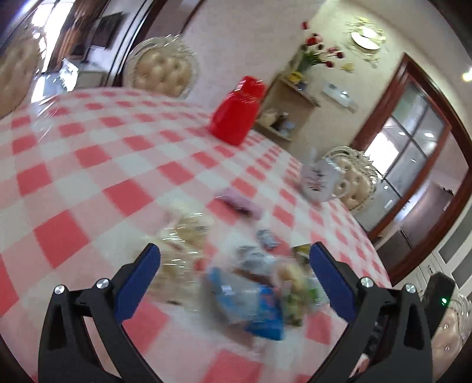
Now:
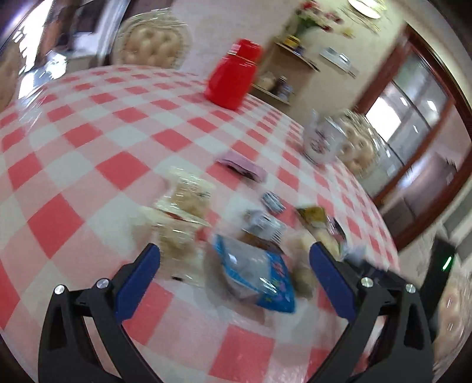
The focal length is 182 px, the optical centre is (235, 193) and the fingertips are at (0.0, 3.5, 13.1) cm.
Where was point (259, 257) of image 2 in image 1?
[251, 288]
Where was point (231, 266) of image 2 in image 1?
[224, 295]
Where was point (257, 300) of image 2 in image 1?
[248, 327]
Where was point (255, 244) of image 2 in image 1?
[247, 277]
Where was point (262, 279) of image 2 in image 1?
[253, 307]
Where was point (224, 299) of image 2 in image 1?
[216, 325]
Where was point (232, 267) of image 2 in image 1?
[225, 296]
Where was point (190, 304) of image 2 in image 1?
[185, 327]
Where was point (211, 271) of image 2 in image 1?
[206, 299]
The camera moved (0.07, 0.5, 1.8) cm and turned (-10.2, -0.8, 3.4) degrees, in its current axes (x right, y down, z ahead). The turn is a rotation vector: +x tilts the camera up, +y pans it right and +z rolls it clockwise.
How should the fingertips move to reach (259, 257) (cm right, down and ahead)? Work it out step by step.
In image 1: (251, 288)
Lens distortion: too large to triangulate
Estimated depth ≈ 15.6 cm
Right of the camera ≈ 2.2 cm
Down from the camera ≈ 5.8 cm
Offset = (right, down, depth) − fingertips = (2.2, 5.8, 15.6) − (0.0, 3.5, 13.1) = (2.2, 2.3, 2.5) cm
Is that point where the fingertips would close? no
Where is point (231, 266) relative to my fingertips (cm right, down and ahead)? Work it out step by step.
In image 1: (224, 295)
Lens distortion: too large to triangulate
Estimated depth ≈ 14.4 cm
Right of the camera ≈ -0.4 cm
Down from the camera ≈ 6.1 cm
Offset = (right, down, depth) − fingertips = (-0.4, 6.1, 14.4) − (0.0, 3.5, 13.1) = (-0.4, 2.6, 1.3) cm
Is that point where the fingertips would close? no
